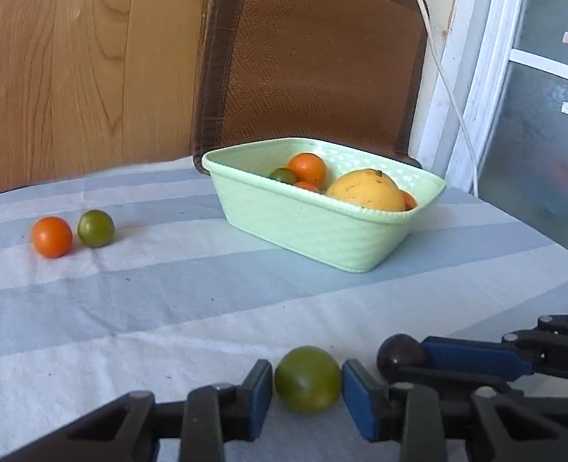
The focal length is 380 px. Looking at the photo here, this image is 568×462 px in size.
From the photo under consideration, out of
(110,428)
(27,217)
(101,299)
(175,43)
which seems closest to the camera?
(110,428)

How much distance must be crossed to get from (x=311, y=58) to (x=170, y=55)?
0.190 metres

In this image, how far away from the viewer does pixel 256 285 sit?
0.232 metres

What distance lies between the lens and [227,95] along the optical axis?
0.455 m

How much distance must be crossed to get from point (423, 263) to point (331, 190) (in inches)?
3.77

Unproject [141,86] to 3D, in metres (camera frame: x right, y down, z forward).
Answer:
(-0.173, -0.178, 0.408)

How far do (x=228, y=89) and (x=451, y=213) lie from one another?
31.3 centimetres

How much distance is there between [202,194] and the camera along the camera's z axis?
371mm

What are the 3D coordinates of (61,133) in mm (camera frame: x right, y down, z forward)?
(-265, -123, 382)

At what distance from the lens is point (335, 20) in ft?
1.520

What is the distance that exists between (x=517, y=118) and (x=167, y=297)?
59.9cm

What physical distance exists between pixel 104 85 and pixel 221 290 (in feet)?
1.045

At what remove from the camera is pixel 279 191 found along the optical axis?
0.243 m

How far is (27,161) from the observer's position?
0.370m

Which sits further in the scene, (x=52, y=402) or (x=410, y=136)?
(x=410, y=136)

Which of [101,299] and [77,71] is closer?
[101,299]

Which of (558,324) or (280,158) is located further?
(280,158)

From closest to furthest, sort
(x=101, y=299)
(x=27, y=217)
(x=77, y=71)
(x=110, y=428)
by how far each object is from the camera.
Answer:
(x=110, y=428) → (x=101, y=299) → (x=27, y=217) → (x=77, y=71)

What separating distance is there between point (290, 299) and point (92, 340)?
11.7 cm

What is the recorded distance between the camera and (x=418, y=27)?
53.4 centimetres

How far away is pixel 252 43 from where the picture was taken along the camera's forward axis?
0.433m

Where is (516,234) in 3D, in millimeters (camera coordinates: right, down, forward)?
(285, -4, 399)

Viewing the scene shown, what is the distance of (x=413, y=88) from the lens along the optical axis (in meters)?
0.602
